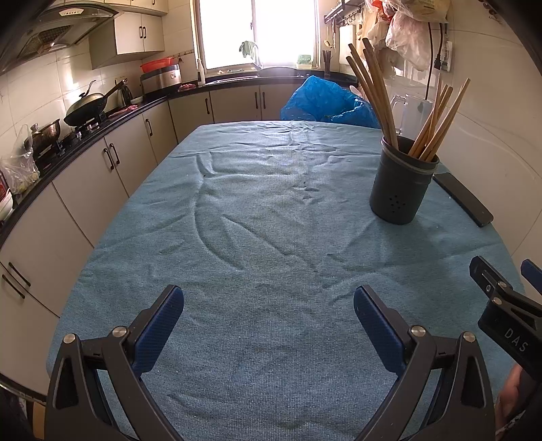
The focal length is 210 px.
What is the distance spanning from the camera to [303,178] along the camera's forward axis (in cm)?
32.7

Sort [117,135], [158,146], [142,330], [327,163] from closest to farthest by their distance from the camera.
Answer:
[142,330], [327,163], [117,135], [158,146]

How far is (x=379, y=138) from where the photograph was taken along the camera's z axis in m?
0.48

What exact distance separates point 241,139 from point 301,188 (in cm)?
25.2

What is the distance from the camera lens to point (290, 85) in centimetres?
120.9

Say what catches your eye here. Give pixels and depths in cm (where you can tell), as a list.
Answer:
- blue cloth (271, 221): 26.0 cm
- kitchen cabinets (85, 176)
- holder (403, 183): 20.7 cm

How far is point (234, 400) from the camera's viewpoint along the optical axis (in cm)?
11.6

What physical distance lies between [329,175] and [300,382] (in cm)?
30.3

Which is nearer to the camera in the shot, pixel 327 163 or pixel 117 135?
pixel 327 163

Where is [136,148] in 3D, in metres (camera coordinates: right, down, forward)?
(-0.814, -0.485, 1.024)

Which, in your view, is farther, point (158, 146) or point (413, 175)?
point (158, 146)

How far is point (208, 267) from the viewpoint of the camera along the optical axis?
21.1 cm

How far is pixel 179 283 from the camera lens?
7.73 inches

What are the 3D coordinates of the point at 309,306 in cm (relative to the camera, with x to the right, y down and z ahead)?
(3.7, 7.2, 17.7)

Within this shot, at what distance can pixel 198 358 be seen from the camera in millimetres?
142

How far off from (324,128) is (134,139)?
3.638ft

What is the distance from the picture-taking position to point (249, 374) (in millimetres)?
133

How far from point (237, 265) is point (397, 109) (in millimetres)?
589
